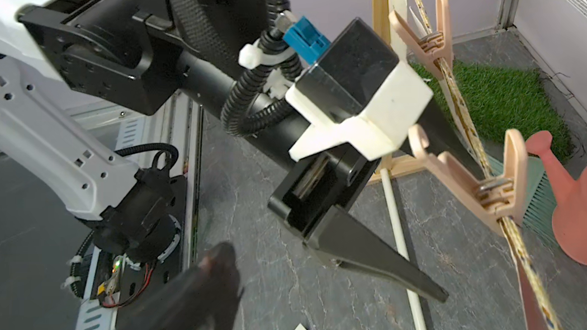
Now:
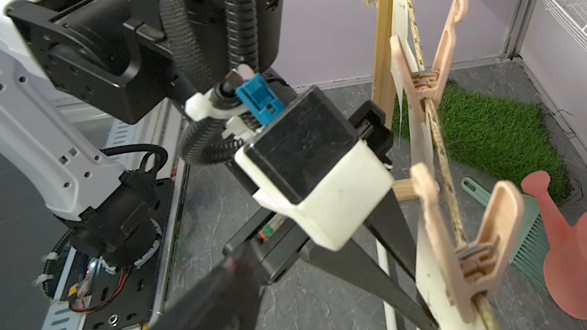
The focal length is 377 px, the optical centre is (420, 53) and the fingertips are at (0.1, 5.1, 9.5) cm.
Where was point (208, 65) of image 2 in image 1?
[222, 40]
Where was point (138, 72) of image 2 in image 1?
[151, 63]
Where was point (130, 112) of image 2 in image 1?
[147, 103]
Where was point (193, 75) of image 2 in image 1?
[209, 51]
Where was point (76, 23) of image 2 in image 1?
[87, 23]
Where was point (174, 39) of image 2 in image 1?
[186, 21]
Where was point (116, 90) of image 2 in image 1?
[132, 83]
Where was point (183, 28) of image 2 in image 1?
[193, 9]
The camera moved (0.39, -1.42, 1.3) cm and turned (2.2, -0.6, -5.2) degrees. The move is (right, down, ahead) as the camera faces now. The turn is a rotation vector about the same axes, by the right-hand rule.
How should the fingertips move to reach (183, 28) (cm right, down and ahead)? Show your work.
In image 1: (193, 9)
Lens distortion: small, but non-square pixels can throw off triangulation
Estimated depth: about 15.8 cm
Right of the camera = (x - centre x) * depth / focal length = (183 - 420) * 15.8 / 377 = -9.9 cm
Down from the camera = (y - centre y) * depth / focal length = (28 - 53) * 15.8 / 377 = -1.0 cm
From the fingertips = (right, down, depth) - fingertips = (-9.9, -1.0, 15.8) - (0.1, 5.1, 9.5) = (-10.0, -6.1, 6.3) cm
If I closed now, would that point be between the fingertips? no
